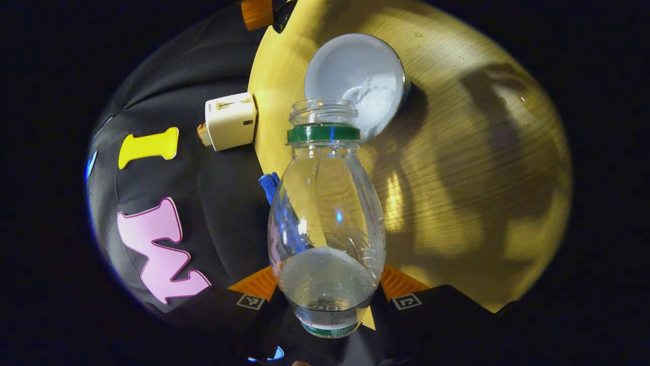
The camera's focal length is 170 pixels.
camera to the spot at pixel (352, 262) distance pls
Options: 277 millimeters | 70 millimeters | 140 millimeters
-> 70 millimeters
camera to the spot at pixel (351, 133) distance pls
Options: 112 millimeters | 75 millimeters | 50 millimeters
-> 75 millimeters
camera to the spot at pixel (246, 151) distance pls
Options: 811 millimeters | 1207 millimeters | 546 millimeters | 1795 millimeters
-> 546 millimeters
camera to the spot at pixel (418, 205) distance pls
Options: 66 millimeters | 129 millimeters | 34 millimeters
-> 129 millimeters
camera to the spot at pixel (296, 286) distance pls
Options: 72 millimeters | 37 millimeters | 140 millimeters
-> 72 millimeters
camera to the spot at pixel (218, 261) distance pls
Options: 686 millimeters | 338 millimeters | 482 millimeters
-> 338 millimeters
